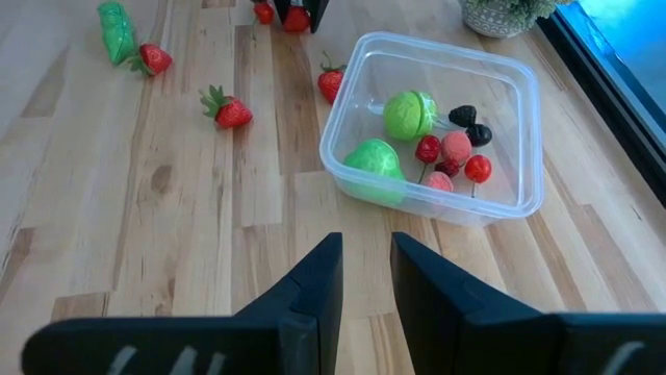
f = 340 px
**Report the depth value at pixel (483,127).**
approximately 33.1 centimetres

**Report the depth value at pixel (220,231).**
approximately 28.4 centimetres

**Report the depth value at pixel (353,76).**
approximately 30.7 centimetres

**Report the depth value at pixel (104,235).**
approximately 27.5 centimetres

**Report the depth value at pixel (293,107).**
approximately 35.3 centimetres

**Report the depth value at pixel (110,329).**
approximately 3.5 centimetres

